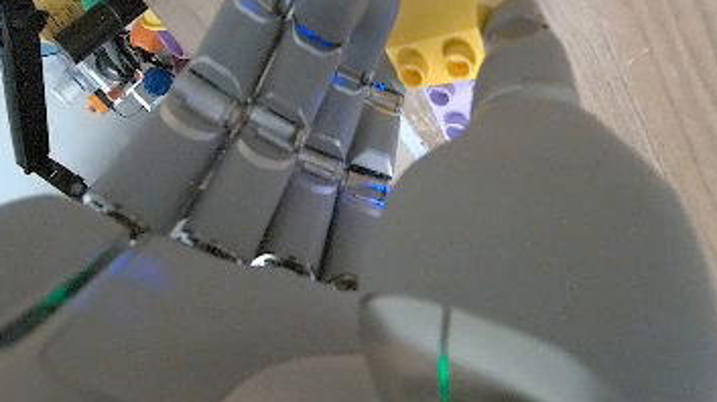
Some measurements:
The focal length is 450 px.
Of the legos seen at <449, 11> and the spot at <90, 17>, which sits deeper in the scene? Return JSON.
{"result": "spot at <90, 17>"}
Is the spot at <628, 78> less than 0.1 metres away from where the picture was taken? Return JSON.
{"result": false}
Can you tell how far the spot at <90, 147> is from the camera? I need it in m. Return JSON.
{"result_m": 2.04}
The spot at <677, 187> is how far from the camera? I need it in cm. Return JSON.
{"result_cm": 21}
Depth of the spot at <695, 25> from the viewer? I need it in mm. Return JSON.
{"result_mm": 154}
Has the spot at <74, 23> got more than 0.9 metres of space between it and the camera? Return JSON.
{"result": false}
